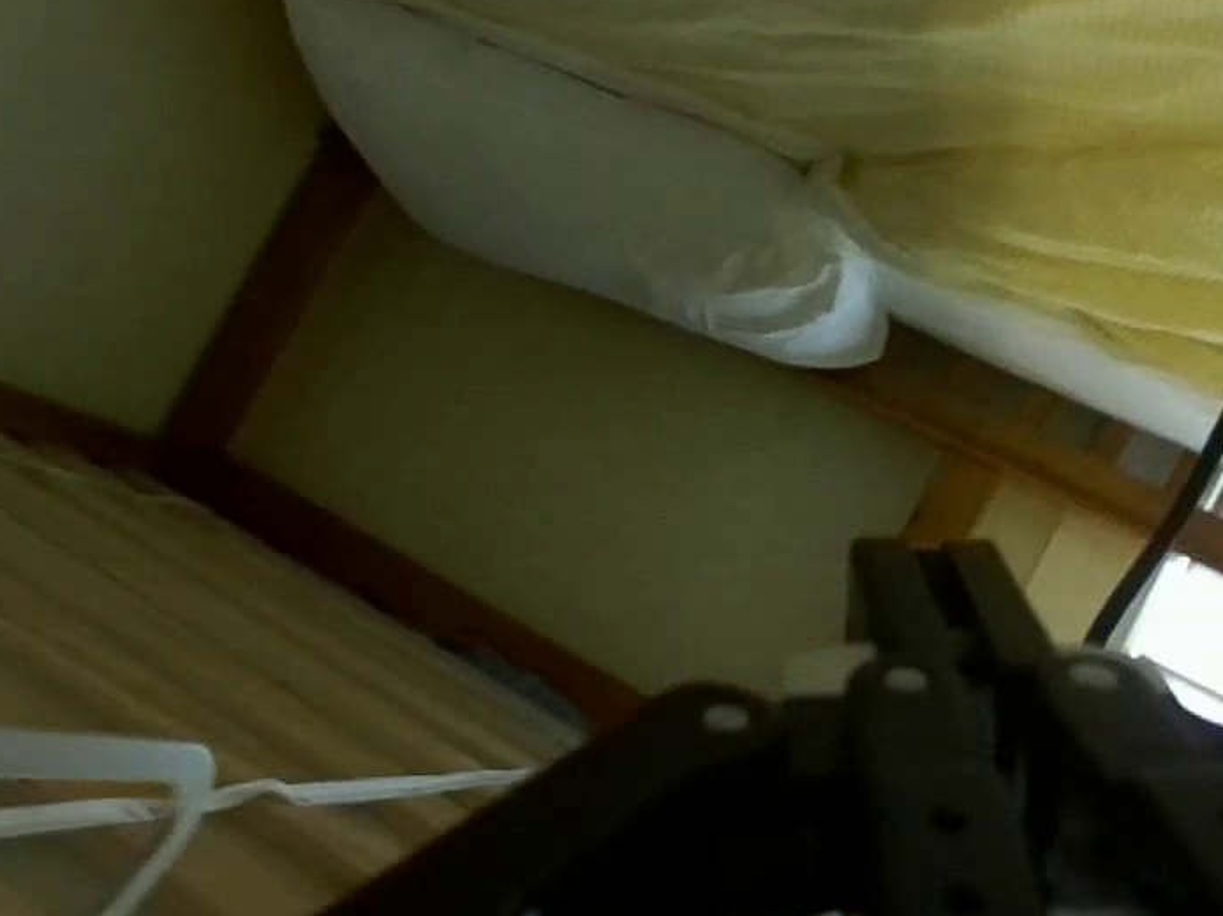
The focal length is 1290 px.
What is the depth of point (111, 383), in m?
1.503
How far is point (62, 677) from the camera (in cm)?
70.6
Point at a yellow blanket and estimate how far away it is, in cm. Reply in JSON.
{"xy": [1003, 2], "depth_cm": 78.5}
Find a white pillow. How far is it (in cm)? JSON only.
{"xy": [564, 178], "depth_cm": 127.9}
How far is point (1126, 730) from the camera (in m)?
0.118
